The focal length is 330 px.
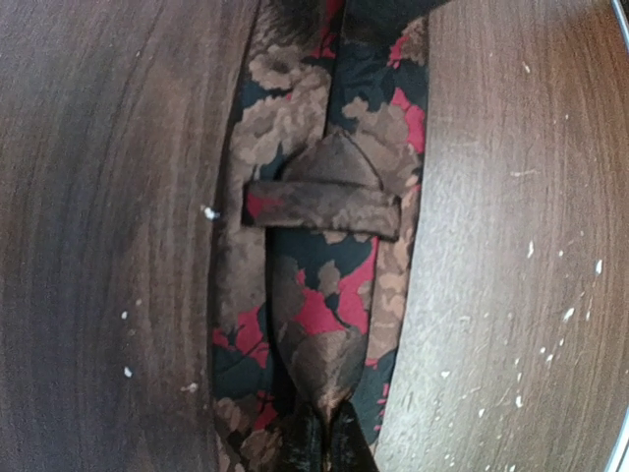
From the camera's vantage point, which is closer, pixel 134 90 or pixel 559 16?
pixel 134 90

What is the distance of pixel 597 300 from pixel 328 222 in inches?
5.77

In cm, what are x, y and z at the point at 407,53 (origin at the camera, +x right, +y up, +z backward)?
(3.1, 7.0, -10.5)

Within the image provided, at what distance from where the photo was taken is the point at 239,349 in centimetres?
10.1

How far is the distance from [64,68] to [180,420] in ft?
0.50

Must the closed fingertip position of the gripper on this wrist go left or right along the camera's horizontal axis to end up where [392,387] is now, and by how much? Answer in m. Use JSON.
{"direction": "right", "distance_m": 0.025}

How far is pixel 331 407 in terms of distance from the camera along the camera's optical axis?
0.279 feet

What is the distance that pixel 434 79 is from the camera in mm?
119

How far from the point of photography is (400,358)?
0.11 metres

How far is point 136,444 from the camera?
99mm

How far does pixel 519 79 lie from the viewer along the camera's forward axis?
0.411ft

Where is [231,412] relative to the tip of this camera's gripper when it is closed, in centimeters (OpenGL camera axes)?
(-3.3, -0.4, -0.8)

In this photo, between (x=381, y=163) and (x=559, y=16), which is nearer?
(x=381, y=163)

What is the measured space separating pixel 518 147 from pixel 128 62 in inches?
6.58

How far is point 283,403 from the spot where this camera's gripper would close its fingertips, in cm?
1.8

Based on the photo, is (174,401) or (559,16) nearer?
(174,401)

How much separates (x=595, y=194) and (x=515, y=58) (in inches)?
3.14

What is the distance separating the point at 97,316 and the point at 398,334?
4.23 inches

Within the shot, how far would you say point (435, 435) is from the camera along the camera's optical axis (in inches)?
4.52

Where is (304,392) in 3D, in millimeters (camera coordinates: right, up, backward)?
(-5, -42, -89)

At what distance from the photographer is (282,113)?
10.4 cm

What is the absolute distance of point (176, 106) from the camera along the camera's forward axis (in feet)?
0.35

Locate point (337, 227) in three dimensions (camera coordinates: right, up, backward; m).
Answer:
(0.004, 0.005, -0.094)

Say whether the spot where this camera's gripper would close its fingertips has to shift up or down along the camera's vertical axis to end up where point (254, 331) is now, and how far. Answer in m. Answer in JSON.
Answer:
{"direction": "up", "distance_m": 0.026}

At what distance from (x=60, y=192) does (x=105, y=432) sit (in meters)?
0.10
